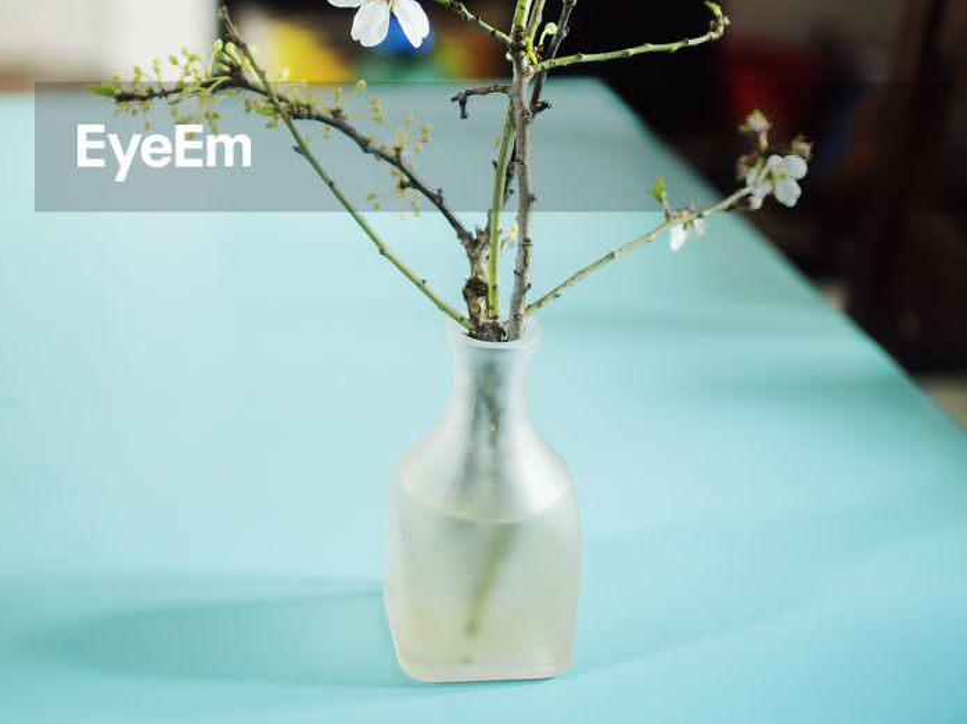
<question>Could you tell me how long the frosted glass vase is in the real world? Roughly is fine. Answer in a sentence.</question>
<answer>The longest measurement of the frosted glass vase is around 153 mm.</answer>
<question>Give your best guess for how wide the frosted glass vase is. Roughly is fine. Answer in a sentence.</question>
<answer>A gripper closing on the frosted glass vase needs an opening of about 88 mm.</answer>
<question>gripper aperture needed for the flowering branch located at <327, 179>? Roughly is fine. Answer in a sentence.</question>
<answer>The real-world width of the flowering branch located at <327, 179> is close to 44 mm.</answer>
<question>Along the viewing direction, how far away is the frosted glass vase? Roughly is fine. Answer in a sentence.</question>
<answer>The picture puts the frosted glass vase at a depth of 964 mm.</answer>
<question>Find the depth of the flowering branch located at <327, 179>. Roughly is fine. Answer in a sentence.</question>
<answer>From the lens, the flowering branch located at <327, 179> is about 974 mm away.</answer>
